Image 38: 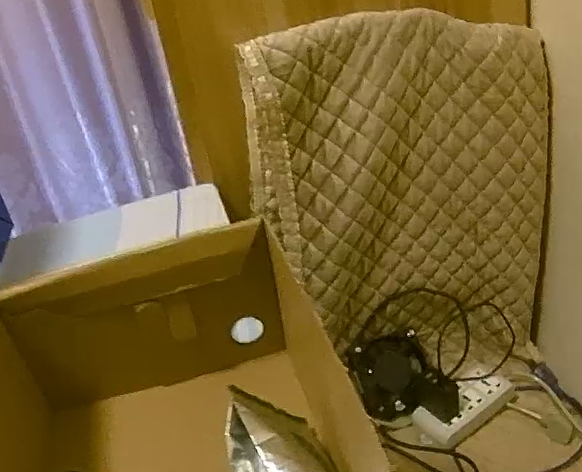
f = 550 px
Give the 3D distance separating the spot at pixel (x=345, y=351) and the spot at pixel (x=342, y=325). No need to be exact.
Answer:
0.05 m
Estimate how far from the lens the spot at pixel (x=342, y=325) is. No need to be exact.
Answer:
0.79 m
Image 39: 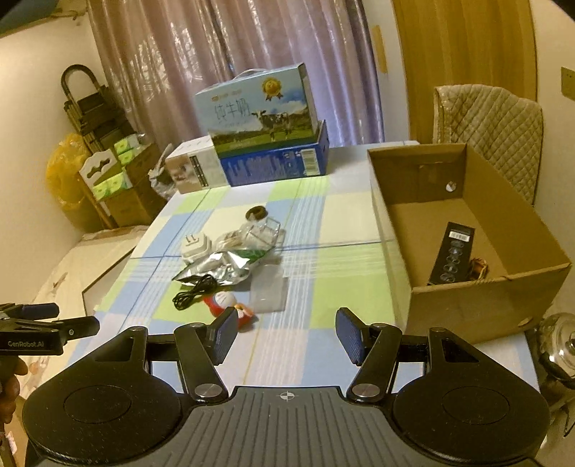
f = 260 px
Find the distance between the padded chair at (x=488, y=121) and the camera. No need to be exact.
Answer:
0.57 m
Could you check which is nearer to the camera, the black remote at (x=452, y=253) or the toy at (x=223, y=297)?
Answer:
the black remote
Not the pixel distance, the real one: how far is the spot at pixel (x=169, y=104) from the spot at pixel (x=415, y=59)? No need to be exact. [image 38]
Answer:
0.95 m
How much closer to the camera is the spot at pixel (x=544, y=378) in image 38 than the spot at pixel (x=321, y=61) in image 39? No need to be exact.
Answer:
0.46 m
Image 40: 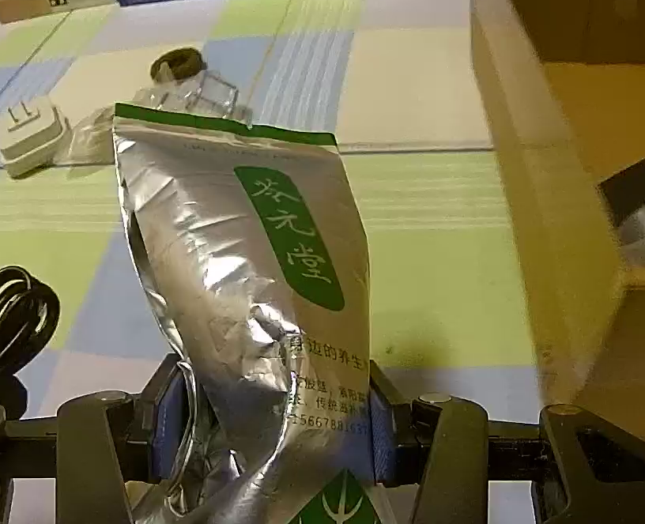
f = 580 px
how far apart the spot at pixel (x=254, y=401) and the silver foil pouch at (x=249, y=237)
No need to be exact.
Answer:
0.04 m
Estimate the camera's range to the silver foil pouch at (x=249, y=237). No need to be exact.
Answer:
0.13 m
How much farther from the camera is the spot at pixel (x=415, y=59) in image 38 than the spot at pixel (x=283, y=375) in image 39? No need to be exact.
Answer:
0.35 m
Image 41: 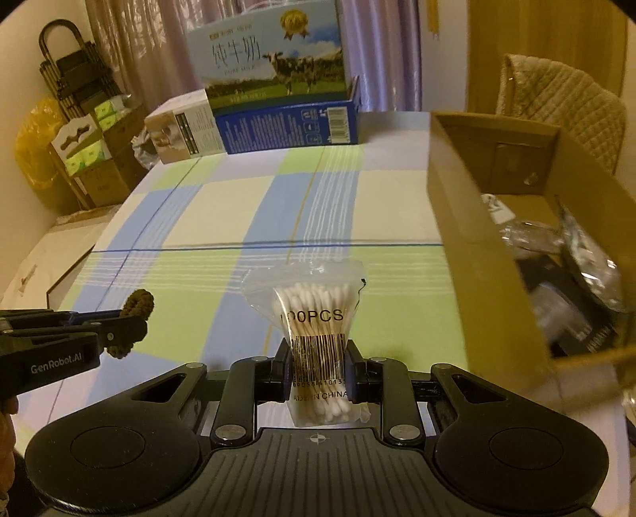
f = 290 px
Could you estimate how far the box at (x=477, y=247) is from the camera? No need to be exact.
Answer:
0.21 m
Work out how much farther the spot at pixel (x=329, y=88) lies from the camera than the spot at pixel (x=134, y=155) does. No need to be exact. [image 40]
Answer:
0.32 m
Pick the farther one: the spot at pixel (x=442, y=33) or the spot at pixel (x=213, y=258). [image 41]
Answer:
the spot at pixel (x=442, y=33)
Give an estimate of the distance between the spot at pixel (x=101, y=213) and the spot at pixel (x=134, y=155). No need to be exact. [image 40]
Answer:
0.28 m
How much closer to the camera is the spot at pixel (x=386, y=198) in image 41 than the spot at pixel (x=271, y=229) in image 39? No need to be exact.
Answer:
0.10 m
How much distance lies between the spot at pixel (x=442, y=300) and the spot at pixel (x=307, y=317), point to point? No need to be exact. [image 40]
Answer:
0.21 m
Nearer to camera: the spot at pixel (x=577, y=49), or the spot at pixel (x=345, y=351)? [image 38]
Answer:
the spot at pixel (x=577, y=49)
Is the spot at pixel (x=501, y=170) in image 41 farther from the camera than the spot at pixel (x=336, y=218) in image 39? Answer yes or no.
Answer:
no
